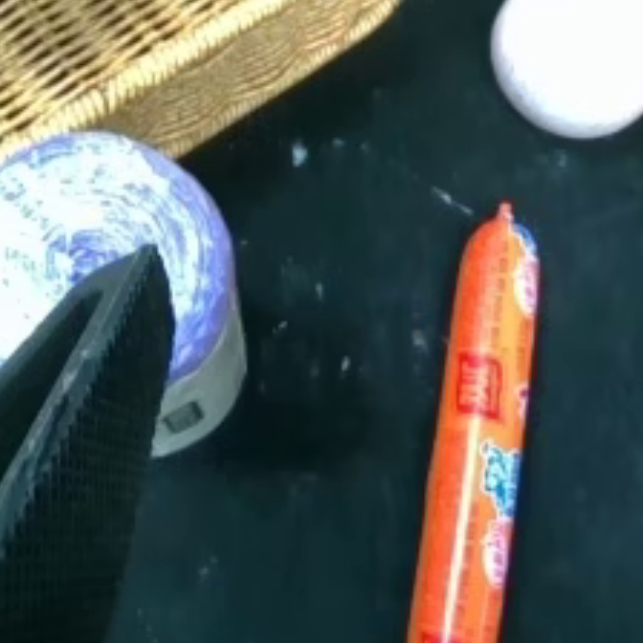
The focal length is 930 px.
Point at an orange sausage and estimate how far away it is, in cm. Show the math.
Position in the image: (472, 489)
Opposite edges: (430, 467), (518, 478)
Size in the image = √((518 − 430)² + (478 − 467)²) = 89 px
Actual size ≈ 2.9 cm
Depth = focal length × actual size / size in the image = 930 × 2.9 / 89 = 30.3 cm
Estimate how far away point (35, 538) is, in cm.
8.4
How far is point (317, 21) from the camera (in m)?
0.32
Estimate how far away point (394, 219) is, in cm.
34.5
